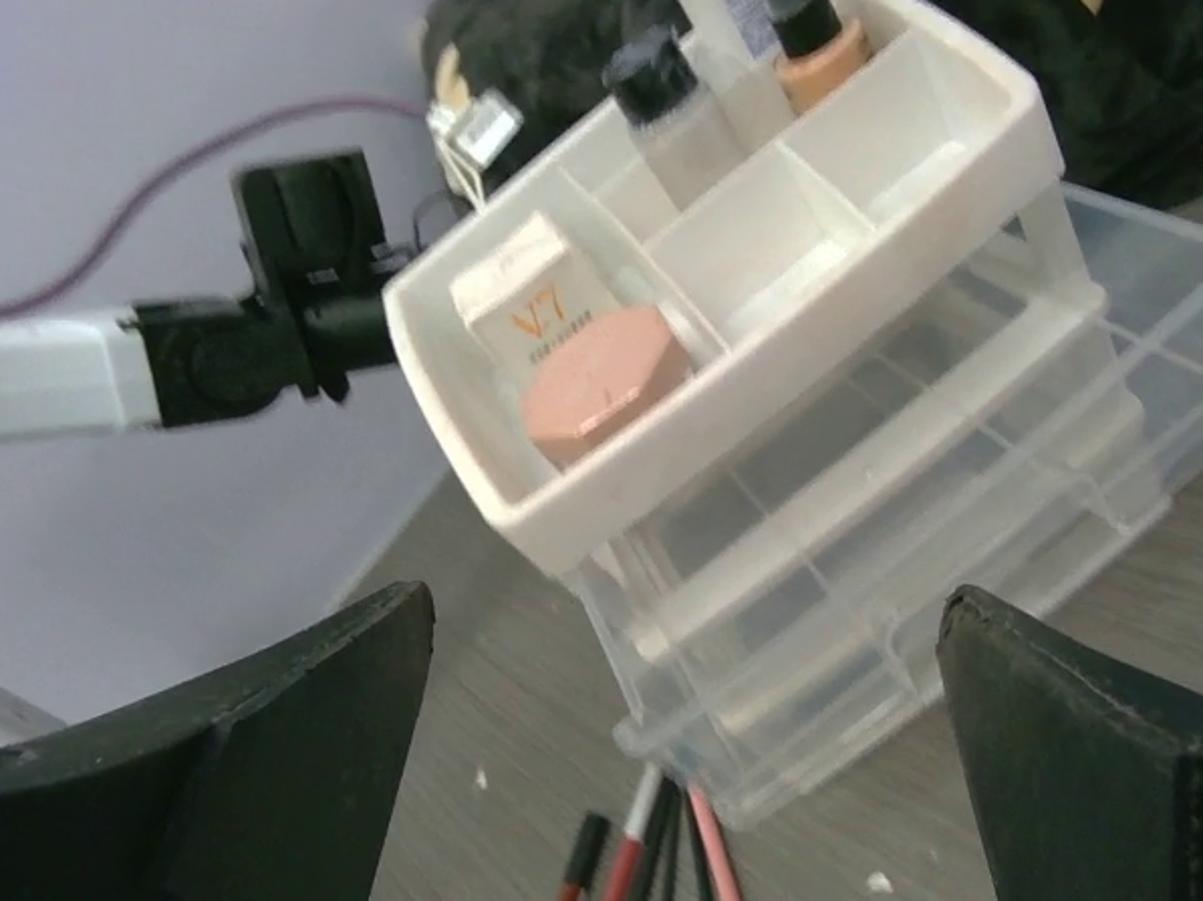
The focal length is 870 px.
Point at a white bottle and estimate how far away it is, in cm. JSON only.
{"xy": [686, 140], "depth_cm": 31.4}
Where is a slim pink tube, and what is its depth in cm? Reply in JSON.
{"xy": [728, 891], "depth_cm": 40.7}
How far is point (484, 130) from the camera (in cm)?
49.5
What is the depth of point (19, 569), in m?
0.71
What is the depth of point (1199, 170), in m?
0.52
